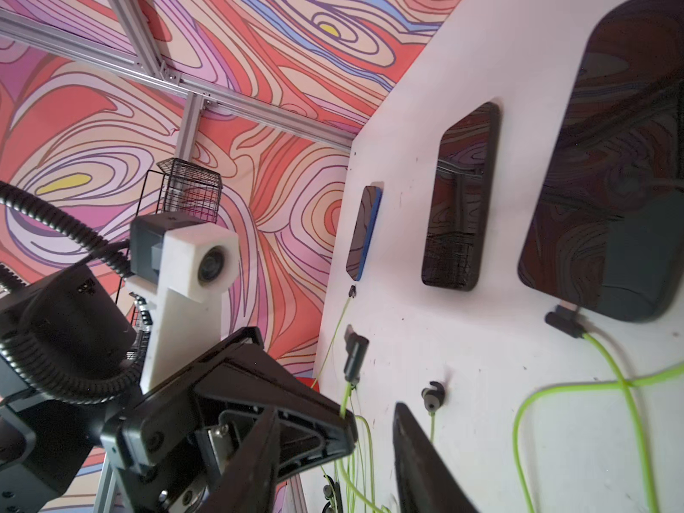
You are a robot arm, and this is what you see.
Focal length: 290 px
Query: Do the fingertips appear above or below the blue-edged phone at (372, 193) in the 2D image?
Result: below
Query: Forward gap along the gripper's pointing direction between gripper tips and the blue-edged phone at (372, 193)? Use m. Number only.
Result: 0.403
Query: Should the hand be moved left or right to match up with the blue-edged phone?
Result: right
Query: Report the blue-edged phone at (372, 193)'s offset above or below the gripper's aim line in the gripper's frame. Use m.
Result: down by 0.036
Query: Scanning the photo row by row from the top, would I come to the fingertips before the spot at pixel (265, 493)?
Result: yes
